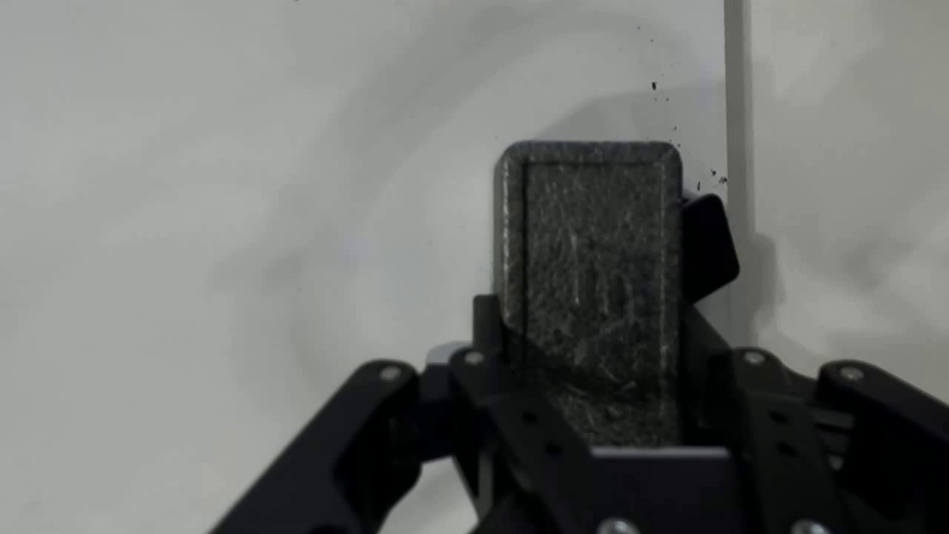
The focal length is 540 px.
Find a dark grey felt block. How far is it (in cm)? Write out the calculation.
Location: (588, 195)
Edges: (497, 293), (680, 294)
Span in the image = √((680 − 497)² + (294 − 293)²) = 183 px
Physical span ≈ 5.1 cm
Depth = focal length × physical span / span in the image = 540 × 5.1 / 183 = 15.0 cm
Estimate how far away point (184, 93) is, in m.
0.14
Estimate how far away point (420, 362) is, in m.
0.17
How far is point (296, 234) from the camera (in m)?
0.15
